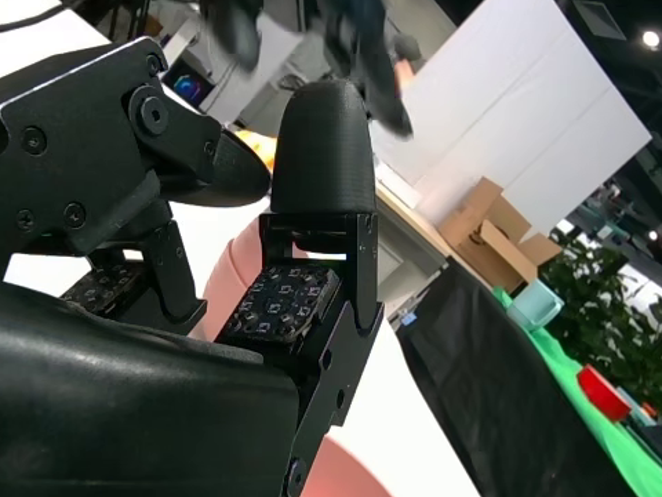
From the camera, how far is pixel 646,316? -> about 337.3 centimetres
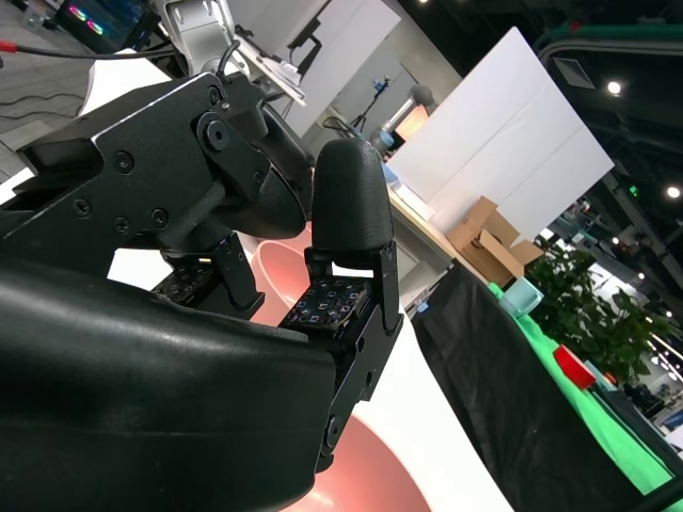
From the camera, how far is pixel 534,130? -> about 210.9 centimetres
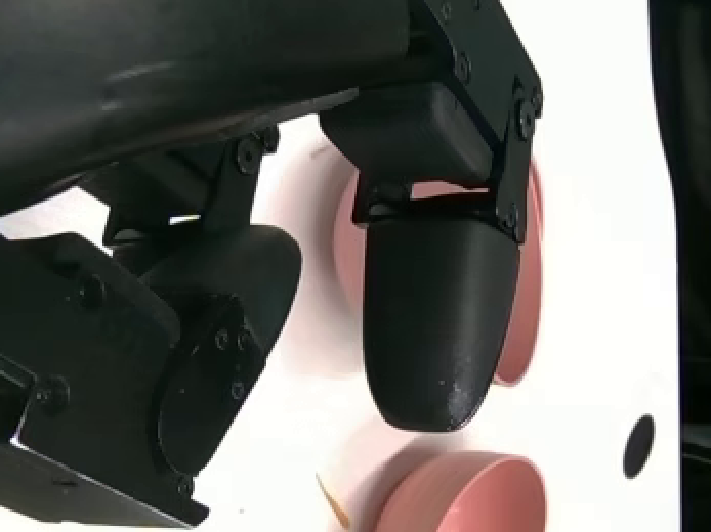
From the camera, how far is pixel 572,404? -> about 59.3 centimetres
